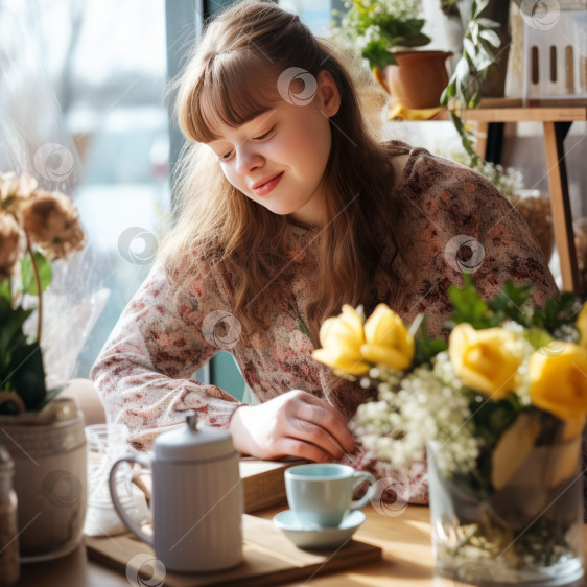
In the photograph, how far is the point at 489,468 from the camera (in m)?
0.79

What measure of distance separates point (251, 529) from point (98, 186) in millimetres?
1175

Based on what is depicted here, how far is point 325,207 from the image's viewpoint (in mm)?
1613

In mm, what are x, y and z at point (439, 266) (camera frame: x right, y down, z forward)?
(233, -43, 1540)

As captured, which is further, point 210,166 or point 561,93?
point 561,93

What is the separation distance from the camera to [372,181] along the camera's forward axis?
5.25 feet

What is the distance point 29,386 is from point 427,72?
159cm

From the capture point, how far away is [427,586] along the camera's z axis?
2.82 feet

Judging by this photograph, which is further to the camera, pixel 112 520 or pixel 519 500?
pixel 112 520

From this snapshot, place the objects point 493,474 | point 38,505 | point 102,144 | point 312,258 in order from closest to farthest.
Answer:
point 493,474 → point 38,505 → point 312,258 → point 102,144

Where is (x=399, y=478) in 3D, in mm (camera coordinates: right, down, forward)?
(139, 243, 1270)

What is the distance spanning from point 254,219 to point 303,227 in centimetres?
9

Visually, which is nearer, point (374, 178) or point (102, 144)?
point (374, 178)

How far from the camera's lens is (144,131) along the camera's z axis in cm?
217

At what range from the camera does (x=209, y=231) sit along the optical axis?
1.66 metres

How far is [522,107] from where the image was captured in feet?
7.35

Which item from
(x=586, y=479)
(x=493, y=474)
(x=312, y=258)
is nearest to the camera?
(x=493, y=474)

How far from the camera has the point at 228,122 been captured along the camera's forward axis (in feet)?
4.59

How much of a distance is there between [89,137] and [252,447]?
3.12 ft

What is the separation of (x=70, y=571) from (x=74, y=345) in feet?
2.63

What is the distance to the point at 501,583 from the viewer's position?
0.83m

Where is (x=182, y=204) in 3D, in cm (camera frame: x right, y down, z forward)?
(-21, -17, 181)

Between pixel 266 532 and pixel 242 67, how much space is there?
2.33 ft
